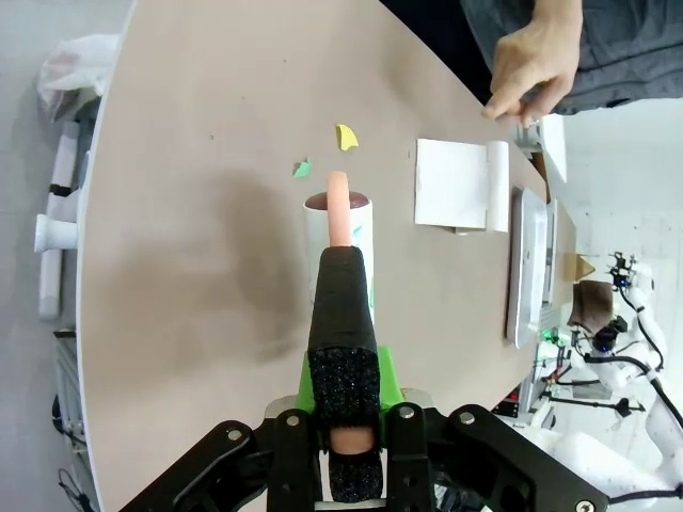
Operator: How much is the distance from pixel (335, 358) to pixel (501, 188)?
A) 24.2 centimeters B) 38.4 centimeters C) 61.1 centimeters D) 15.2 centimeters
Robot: B
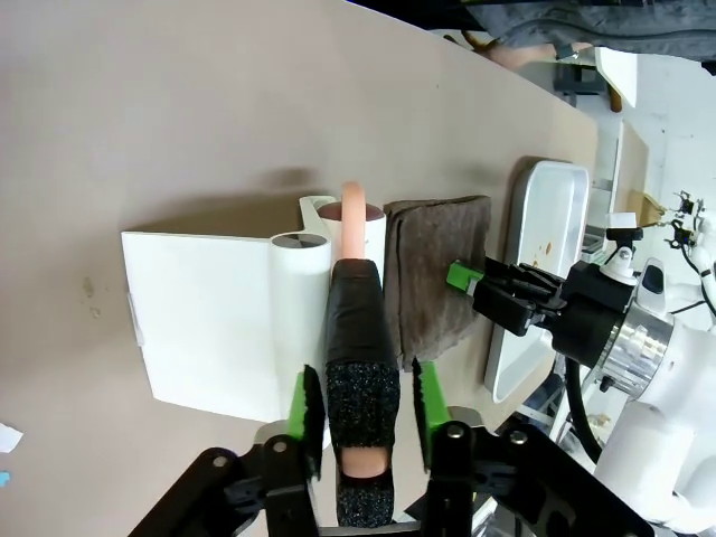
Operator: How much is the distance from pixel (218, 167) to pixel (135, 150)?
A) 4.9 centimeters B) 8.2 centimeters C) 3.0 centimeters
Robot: A
